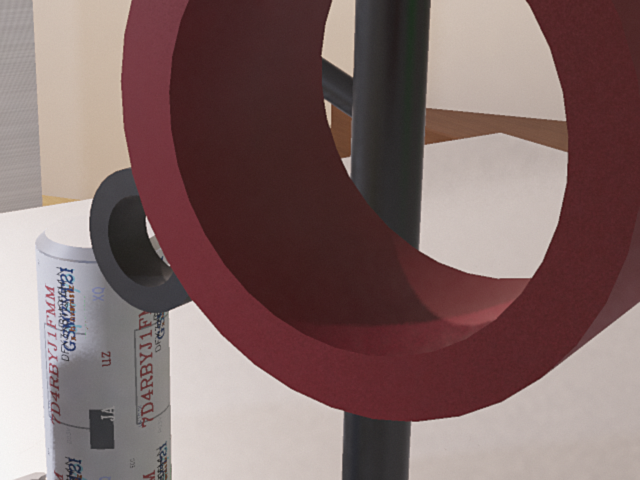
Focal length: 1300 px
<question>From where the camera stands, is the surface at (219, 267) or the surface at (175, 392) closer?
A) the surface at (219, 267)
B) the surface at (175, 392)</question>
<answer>A)</answer>
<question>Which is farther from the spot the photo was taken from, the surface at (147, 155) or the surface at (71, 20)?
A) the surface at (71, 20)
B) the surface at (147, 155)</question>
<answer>A)</answer>
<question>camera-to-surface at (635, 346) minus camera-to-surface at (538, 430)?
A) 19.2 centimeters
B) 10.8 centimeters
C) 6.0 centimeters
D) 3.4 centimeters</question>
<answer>B)</answer>
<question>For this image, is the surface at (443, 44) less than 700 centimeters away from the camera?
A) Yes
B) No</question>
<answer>A)</answer>
